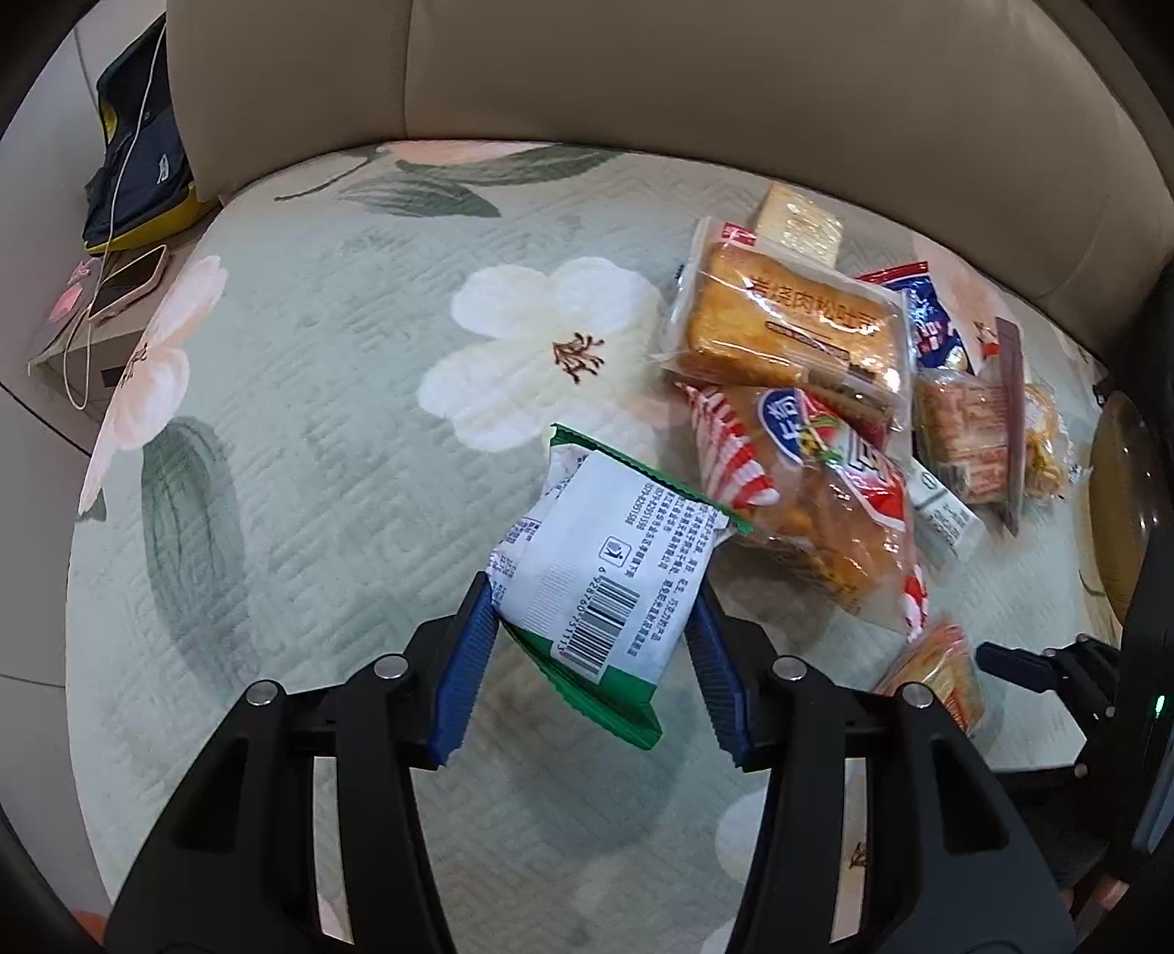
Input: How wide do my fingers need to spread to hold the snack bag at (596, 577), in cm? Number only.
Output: 5.1
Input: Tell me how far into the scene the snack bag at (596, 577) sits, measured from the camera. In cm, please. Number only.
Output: 11.0
